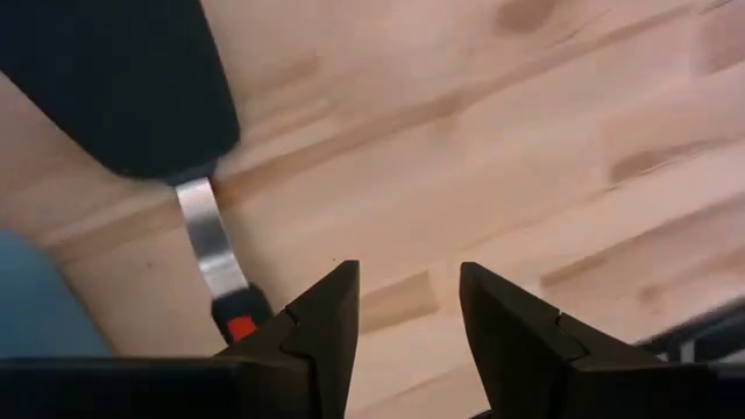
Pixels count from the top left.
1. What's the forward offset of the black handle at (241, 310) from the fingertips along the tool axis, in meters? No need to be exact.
~0.06 meters
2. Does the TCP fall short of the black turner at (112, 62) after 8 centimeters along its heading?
no
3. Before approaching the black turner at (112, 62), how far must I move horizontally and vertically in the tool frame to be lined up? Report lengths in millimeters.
left: 109 millimeters / up: 61 millimeters
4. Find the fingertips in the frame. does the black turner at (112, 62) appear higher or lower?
higher
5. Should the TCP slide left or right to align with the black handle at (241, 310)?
left
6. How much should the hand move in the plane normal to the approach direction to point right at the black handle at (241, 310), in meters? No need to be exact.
left: 0.08 meters / down: 0.05 meters
